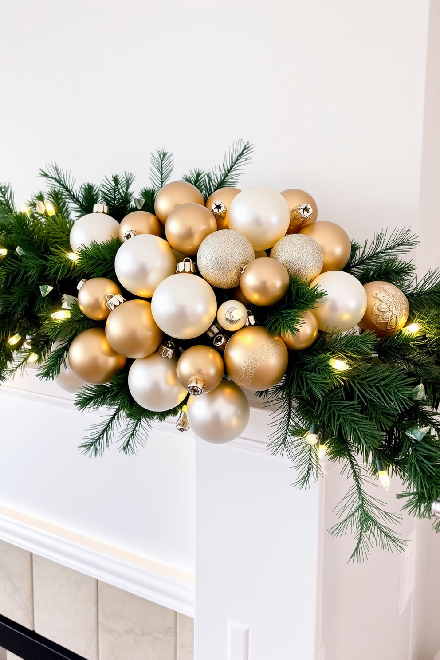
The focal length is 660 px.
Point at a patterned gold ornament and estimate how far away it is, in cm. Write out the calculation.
Position in the image: (223, 257)
Edge pixels: (212, 285), (236, 232)
Size in pixels = √((236 - 212)² + (285 - 232)²) = 58 px
Actual size ≈ 7.2 cm
Depth = focal length · actual size / size in pixels = 660 · 7.2 / 58 = 81.9 cm
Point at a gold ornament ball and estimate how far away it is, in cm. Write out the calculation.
Position in the image: (255, 358)
Edge pixels: (235, 332), (276, 383)
Size in pixels = √((276 - 235)² + (383 - 332)²) = 65 px
Actual size ≈ 7.6 cm
Depth = focal length · actual size / size in pixels = 660 · 7.6 / 65 = 77.2 cm
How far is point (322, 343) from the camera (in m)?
0.808
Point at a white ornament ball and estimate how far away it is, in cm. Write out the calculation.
Position in the image: (259, 216)
Edge pixels: (238, 193), (281, 237)
Size in pixels = √((281 - 238)² + (237 - 193)²) = 62 px
Actual size ≈ 7.8 cm
Depth = focal length · actual size / size in pixels = 660 · 7.8 / 62 = 83.0 cm
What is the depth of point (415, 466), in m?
0.750
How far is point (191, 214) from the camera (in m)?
0.835
